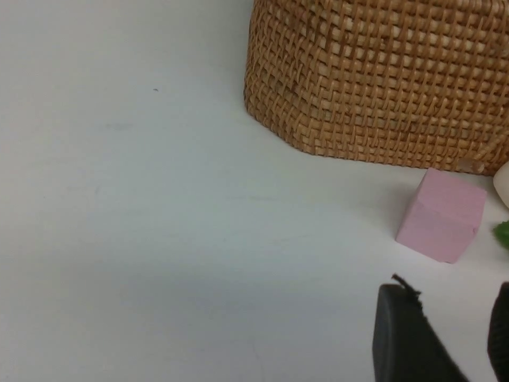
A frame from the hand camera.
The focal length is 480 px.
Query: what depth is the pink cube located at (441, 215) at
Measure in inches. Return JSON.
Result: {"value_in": 10}
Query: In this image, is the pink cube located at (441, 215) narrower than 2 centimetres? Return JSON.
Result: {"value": false}
